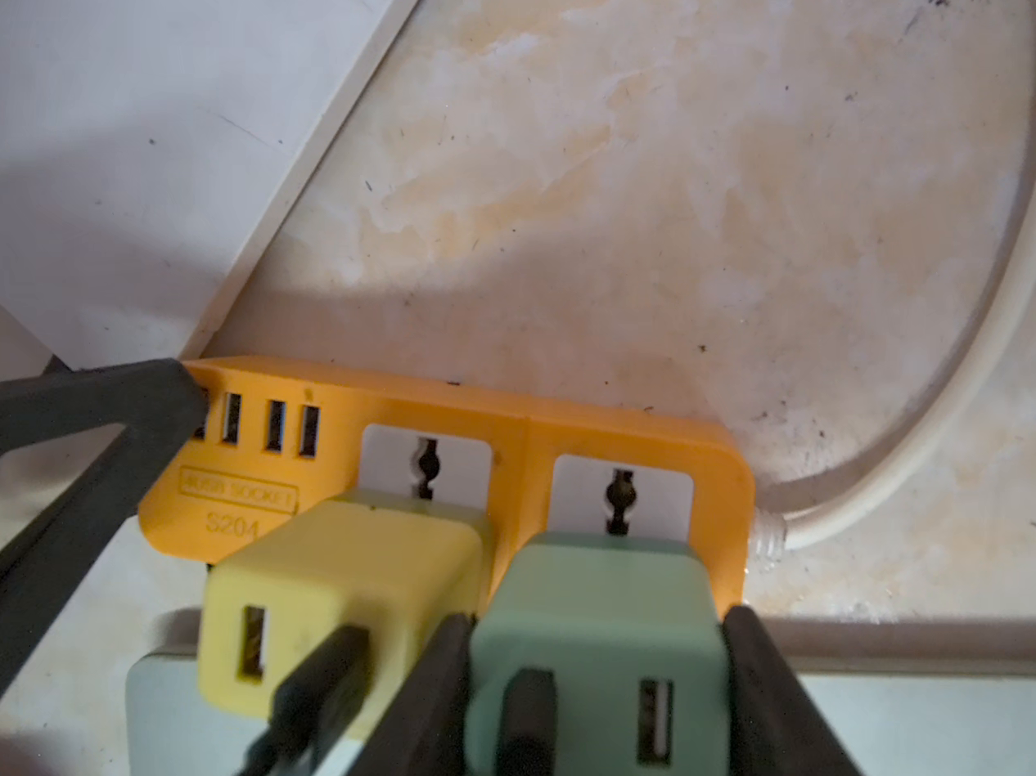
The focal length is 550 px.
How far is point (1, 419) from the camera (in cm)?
11.0
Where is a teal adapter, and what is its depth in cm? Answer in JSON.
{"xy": [599, 608], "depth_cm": 9.2}
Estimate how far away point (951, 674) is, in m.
0.143
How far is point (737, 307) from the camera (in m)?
0.160
